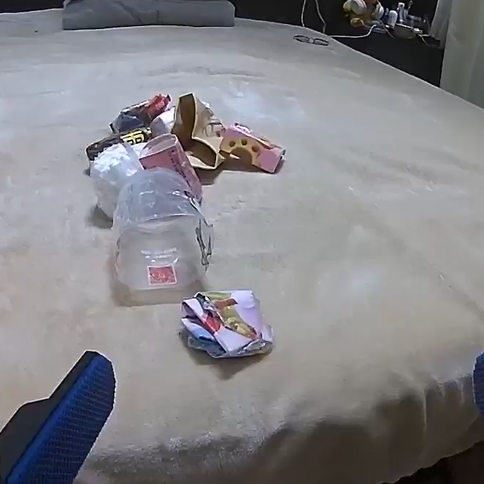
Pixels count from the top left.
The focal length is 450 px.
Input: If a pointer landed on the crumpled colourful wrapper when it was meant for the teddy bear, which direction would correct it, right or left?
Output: right
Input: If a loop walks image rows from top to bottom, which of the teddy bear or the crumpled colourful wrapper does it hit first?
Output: the teddy bear
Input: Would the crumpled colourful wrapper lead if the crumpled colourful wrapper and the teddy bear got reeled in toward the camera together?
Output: yes
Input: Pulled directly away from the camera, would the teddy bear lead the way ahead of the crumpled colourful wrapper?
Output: yes
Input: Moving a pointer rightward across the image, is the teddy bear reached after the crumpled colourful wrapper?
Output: yes
